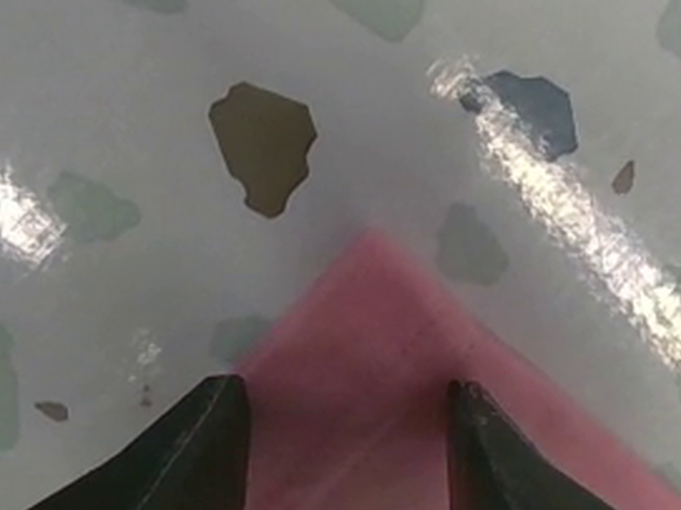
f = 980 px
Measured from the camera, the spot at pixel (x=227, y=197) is 5.8 inches away.
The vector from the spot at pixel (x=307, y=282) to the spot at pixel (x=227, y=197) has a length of 0.7 inches.
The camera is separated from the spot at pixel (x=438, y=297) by 5.9 inches.
